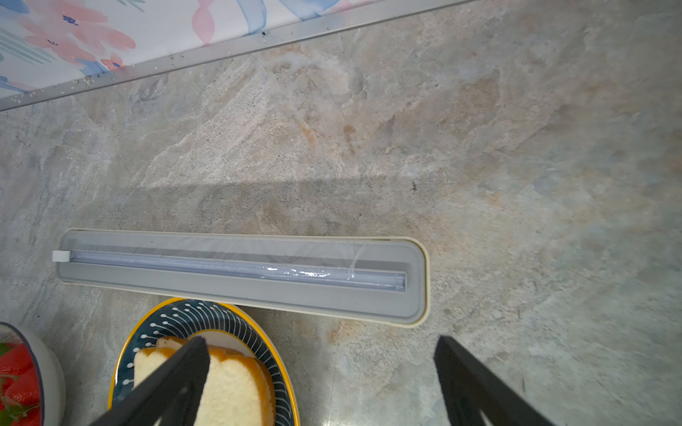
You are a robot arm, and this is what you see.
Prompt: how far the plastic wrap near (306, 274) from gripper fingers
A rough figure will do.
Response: 3 inches

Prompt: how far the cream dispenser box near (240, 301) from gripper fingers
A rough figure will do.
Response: 5 inches

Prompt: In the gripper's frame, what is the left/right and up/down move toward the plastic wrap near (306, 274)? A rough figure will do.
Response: 1 inch left, then 1 inch down

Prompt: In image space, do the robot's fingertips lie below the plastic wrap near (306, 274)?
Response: yes

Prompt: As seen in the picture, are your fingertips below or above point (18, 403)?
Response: above

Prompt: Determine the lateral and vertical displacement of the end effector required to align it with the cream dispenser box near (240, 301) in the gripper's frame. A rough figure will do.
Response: 3 inches left, then 2 inches down

